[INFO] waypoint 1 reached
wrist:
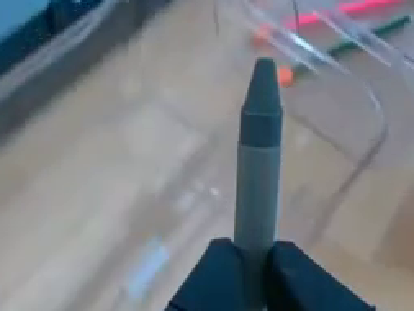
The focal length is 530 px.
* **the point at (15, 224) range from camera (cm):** 32
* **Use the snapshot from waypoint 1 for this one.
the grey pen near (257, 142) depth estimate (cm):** 10
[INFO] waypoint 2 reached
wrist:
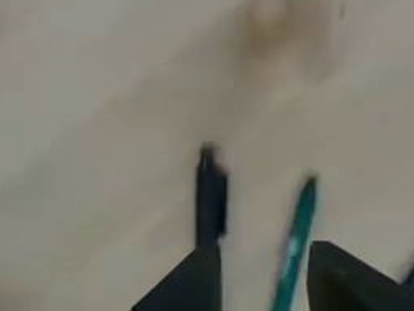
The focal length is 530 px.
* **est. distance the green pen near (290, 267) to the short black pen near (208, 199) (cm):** 5
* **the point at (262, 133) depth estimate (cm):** 23
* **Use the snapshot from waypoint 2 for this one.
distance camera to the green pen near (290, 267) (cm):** 24
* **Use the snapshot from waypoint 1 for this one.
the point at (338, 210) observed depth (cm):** 37
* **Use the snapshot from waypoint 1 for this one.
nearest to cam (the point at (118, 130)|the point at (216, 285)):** point at (216, 285)
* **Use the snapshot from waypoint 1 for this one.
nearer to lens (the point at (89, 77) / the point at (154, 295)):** point at (154, 295)
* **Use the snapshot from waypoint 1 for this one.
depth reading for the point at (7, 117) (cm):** 35
